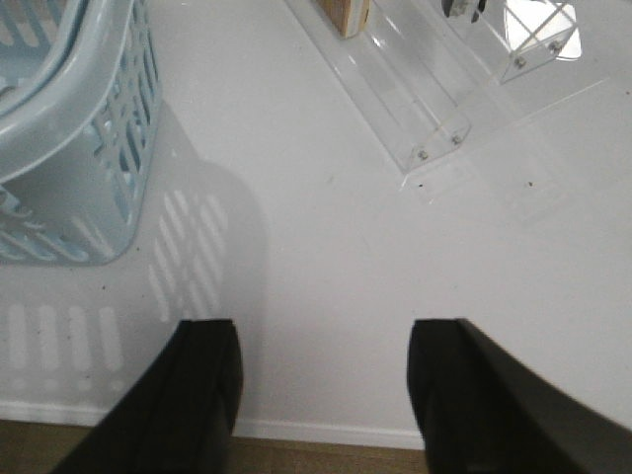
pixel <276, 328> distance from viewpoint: 33 centimetres
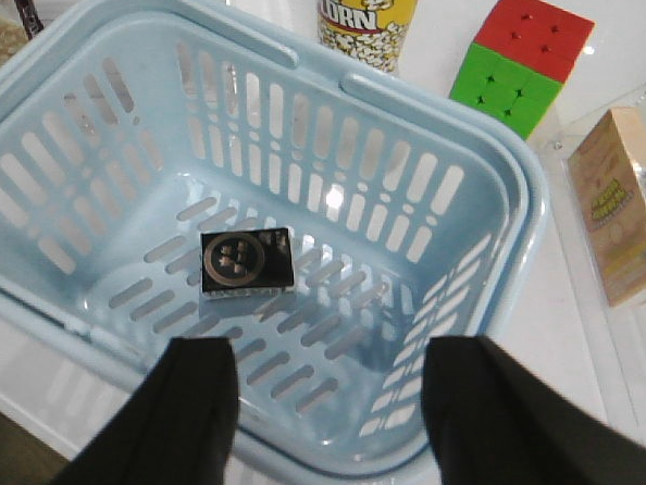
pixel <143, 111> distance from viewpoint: 41 centimetres
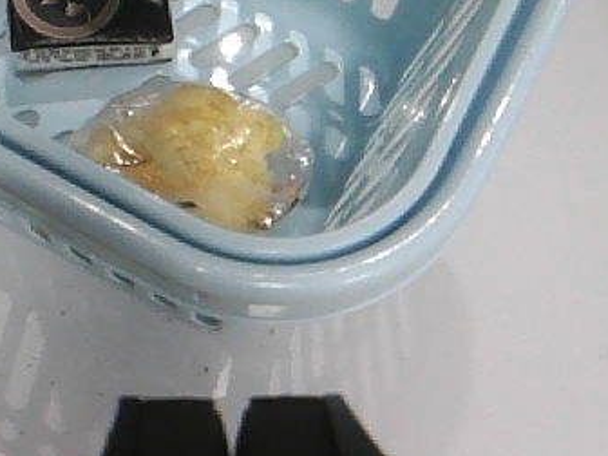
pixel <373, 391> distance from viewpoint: 39 centimetres
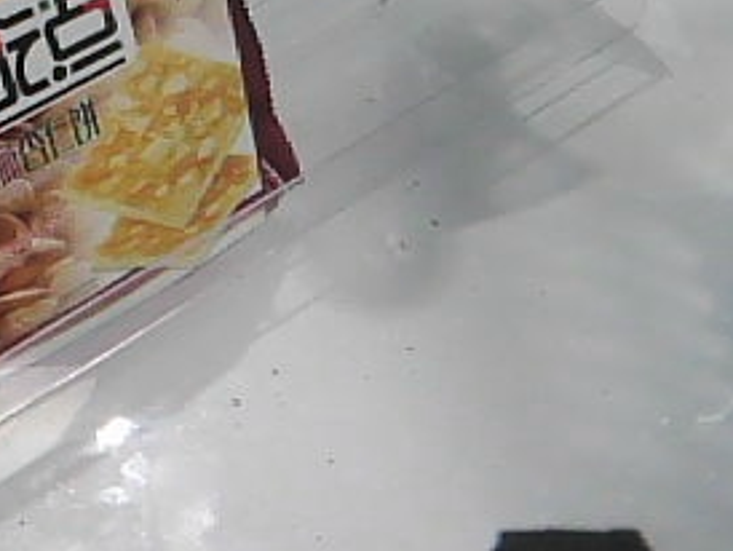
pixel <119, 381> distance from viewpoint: 42 centimetres
